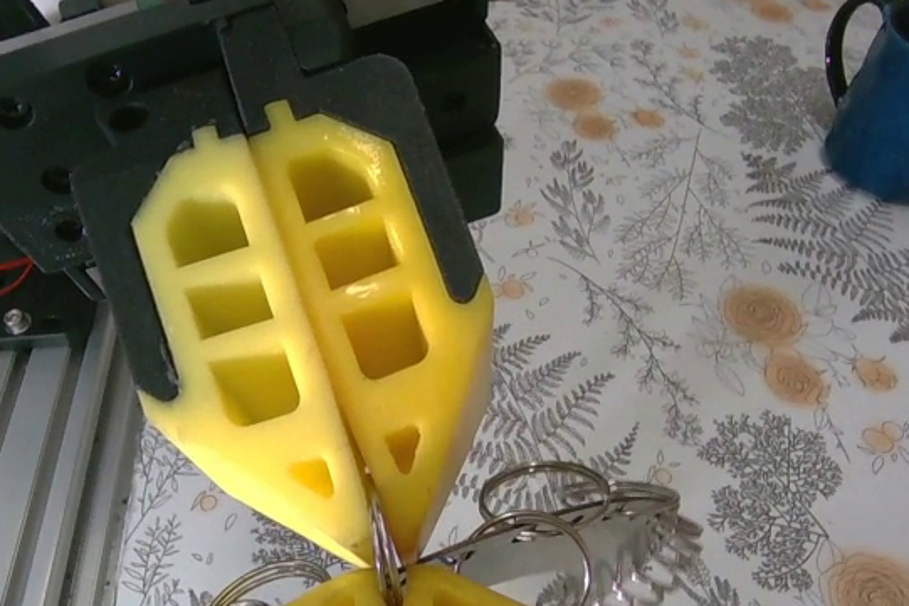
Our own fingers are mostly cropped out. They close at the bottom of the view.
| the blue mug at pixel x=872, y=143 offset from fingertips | 11.0 inches right / 0.9 inches up / 12.4 inches forward |
